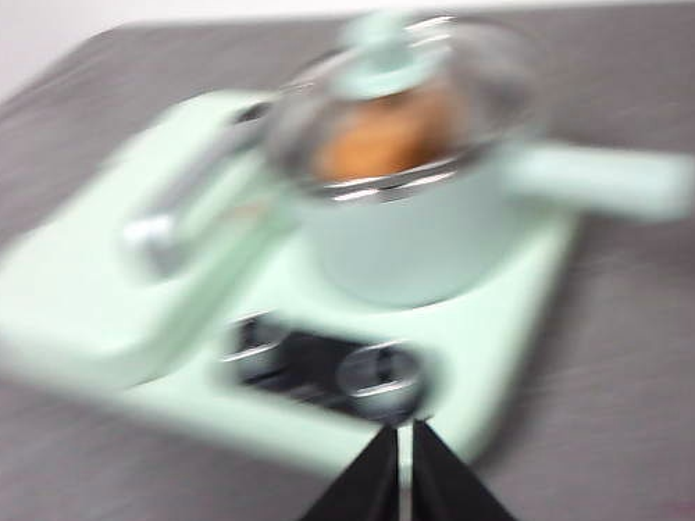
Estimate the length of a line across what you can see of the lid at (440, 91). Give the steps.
Physical size ≈ 14.9 cm
Endpoints: (270, 124), (533, 73)
Size in pixels = √((533 − 270)² + (124 − 73)²) = 268 px
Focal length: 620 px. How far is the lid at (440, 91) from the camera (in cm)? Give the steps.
Depth = focal length × physical size ÷ size in pixels = 620 × 14.9 ÷ 268 = 34.5 cm
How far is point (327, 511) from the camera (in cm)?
8.7
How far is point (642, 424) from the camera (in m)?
0.340
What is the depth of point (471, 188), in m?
0.315
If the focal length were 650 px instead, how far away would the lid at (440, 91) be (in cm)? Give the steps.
Depth = focal length × physical size ÷ size in pixels = 650 × 14.9 ÷ 268 = 36.1 cm
